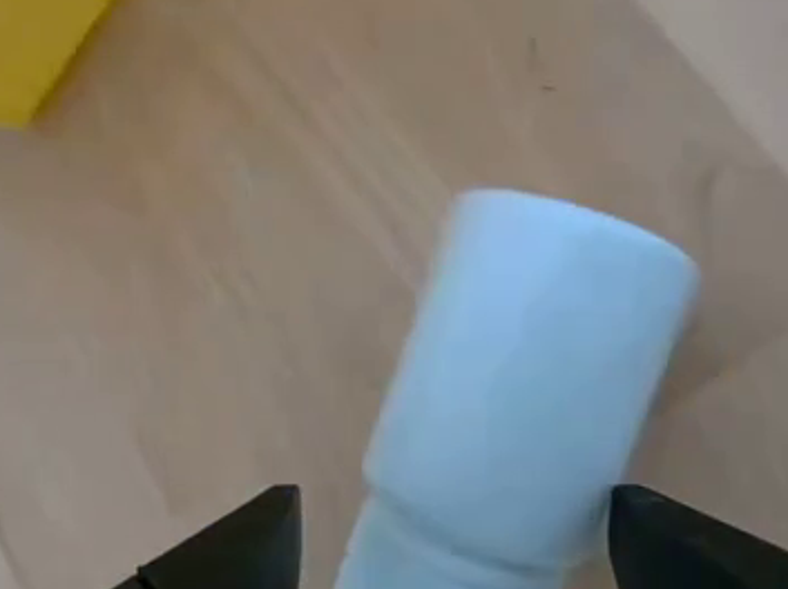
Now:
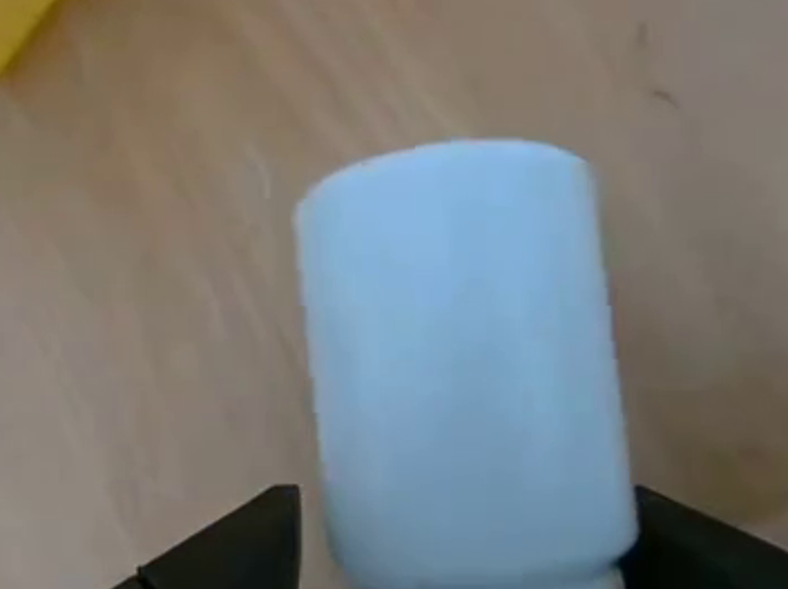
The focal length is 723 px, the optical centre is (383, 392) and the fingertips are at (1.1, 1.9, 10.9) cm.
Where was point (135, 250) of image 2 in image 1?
[150, 257]
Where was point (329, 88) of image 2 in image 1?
[299, 113]
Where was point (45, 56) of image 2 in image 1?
[68, 104]
